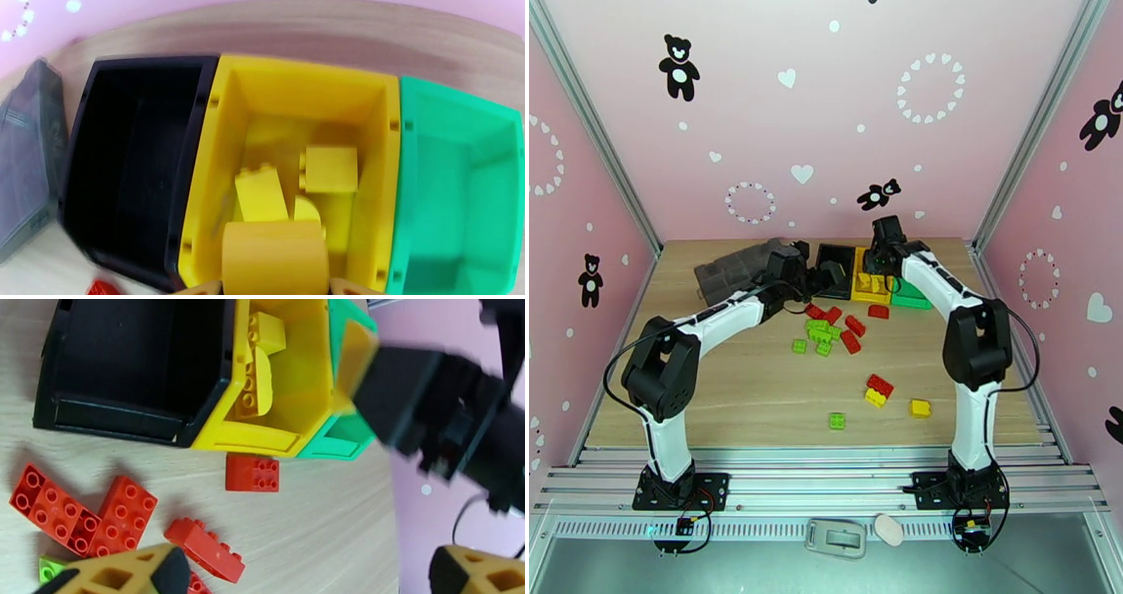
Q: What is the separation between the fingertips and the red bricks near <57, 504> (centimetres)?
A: 16.4 cm.
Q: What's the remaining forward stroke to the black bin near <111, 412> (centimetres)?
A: 8.9 cm.
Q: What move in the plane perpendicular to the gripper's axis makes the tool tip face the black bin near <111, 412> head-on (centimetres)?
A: 11.8 cm left; 0.4 cm up.
